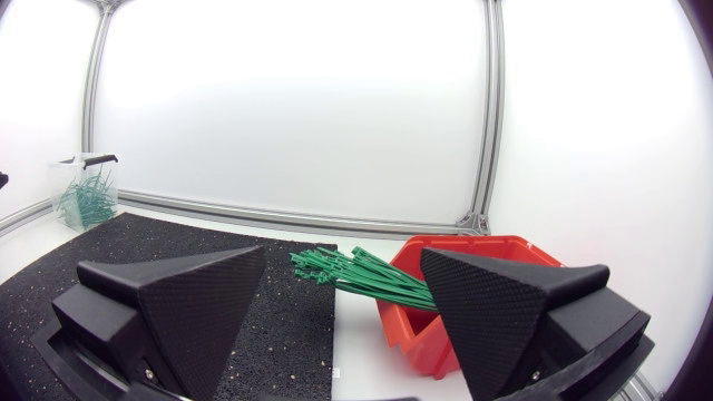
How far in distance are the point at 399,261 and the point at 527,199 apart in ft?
1.146

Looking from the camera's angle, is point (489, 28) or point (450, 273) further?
point (489, 28)

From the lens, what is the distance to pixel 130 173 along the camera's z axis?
0.609 metres

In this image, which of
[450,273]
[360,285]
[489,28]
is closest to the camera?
[450,273]

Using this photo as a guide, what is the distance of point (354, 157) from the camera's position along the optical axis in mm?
611

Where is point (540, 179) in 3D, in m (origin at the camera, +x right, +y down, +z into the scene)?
(0.392, -0.016, 0.400)

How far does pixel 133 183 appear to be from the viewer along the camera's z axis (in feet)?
2.024

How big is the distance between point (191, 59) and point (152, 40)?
20.9cm

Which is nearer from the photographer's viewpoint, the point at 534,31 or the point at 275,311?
the point at 275,311

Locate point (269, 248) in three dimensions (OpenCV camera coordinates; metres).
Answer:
(-0.151, 0.120, 0.471)

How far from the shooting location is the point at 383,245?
22.67 inches

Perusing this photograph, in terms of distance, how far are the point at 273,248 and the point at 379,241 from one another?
0.254 metres

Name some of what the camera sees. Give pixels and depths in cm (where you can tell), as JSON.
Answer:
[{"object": "red box", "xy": [432, 348], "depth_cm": 19.7}, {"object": "green ties", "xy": [362, 276]}]

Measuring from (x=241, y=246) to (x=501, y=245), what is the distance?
1.515 ft

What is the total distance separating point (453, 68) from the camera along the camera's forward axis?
559 millimetres

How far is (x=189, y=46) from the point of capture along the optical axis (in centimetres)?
53.1

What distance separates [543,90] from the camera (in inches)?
14.87

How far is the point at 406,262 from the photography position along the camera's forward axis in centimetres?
31.6
